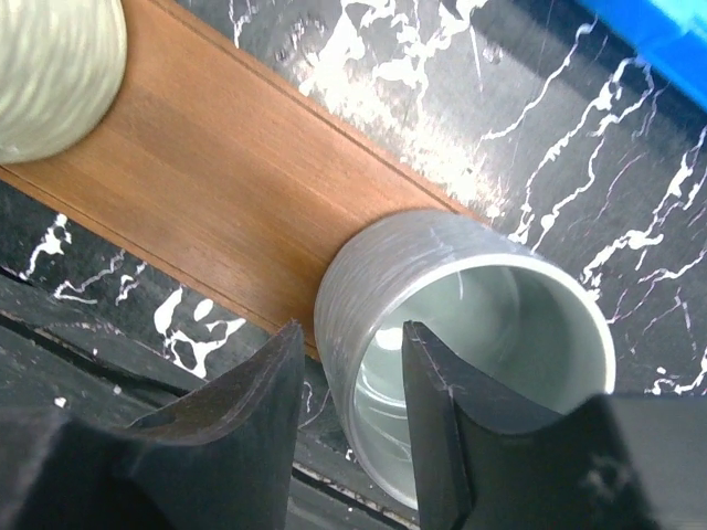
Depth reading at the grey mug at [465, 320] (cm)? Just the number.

25.0

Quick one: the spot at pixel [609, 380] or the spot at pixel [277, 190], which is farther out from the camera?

spot at pixel [277, 190]

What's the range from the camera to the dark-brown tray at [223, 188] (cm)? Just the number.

21.3

